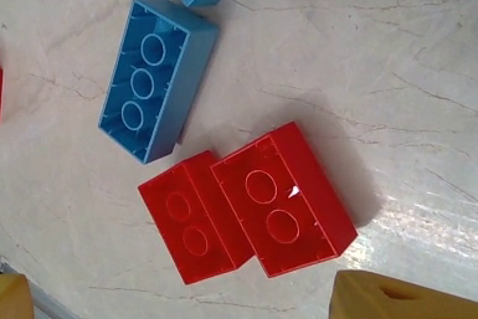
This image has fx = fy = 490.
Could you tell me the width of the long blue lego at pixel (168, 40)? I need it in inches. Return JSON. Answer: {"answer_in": 1.5}
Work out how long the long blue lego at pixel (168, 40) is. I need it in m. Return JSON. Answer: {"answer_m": 0.066}
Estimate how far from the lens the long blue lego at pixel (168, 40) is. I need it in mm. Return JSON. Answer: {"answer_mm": 194}
